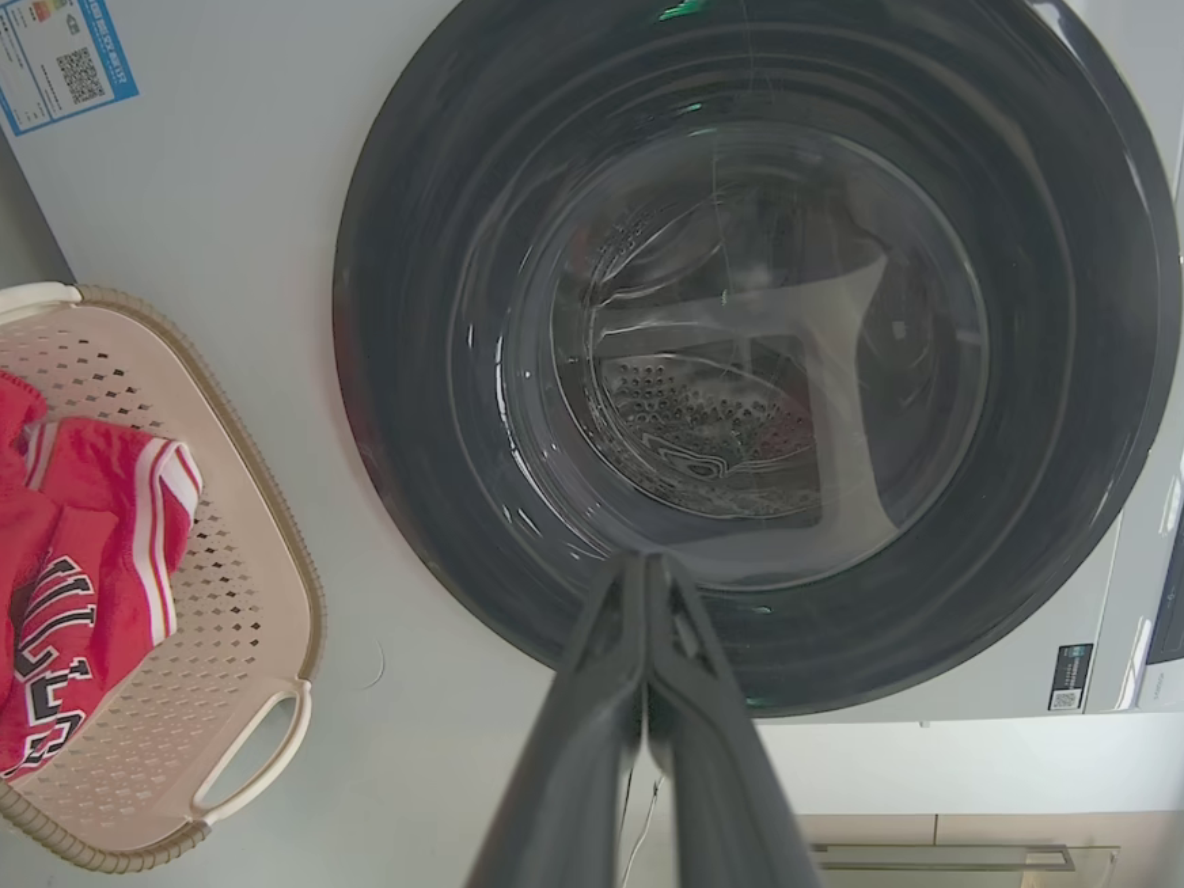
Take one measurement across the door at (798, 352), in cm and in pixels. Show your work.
Real span ≈ 44.5 cm
Edges: (337, 352), (1175, 352)
Span in pixels = 1175 - 337 = 838 px
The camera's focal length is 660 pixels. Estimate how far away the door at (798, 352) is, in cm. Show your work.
Depth = focal length × real span / span in pixels = 660 × 44.5 / 838 = 35.0 cm
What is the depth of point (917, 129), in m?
0.320
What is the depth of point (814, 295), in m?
0.401
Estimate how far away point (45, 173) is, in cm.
35.8
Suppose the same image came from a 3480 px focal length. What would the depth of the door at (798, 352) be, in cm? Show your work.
Depth = focal length × real span / span in pixels = 3480 × 44.5 / 838 = 184.8 cm
